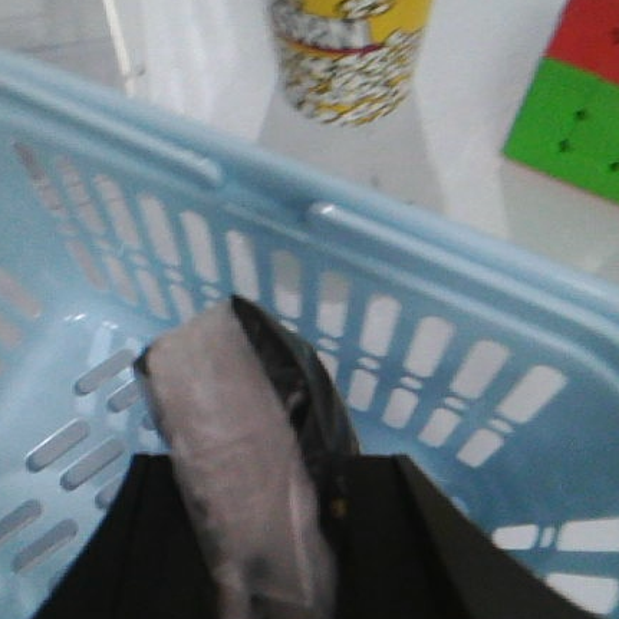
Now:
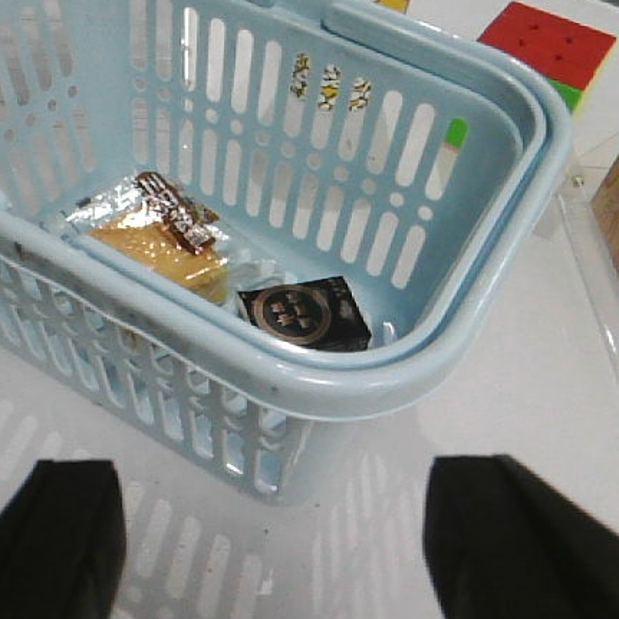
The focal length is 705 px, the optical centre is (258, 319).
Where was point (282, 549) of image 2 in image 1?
out of view
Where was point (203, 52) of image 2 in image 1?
[139, 220]
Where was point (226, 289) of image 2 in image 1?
hidden
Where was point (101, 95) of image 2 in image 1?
[18, 248]
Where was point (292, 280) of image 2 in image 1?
hidden
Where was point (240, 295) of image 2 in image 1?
hidden
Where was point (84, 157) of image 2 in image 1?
[20, 314]
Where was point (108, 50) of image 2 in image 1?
[8, 205]
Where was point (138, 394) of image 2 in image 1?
out of view
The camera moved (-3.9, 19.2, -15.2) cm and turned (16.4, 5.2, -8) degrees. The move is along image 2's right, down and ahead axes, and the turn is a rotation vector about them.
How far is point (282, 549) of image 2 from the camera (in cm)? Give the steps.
Match in image 1: out of view, so can't triangulate
Estimated depth ≈ 38.6 cm
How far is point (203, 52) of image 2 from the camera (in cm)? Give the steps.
Match in image 1: (139, 220)
Lens distortion: small
With the camera's turn undone = (139, 220) rotated by (-16.4, -5.2, 8) degrees = (73, 402)
Shift in y = 402 − 52 = 350 px
Pixels from centre = 402 − 319 = 83 px
Depth = (focal length × move down − pixels from centre × move ahead) ÷ shift = (705 × 19.2 − 83 × (-15.2)) ÷ 350 = (13536 − (-1261.6)) ÷ 350 = 14797.6 ÷ 350 = 42.3 cm
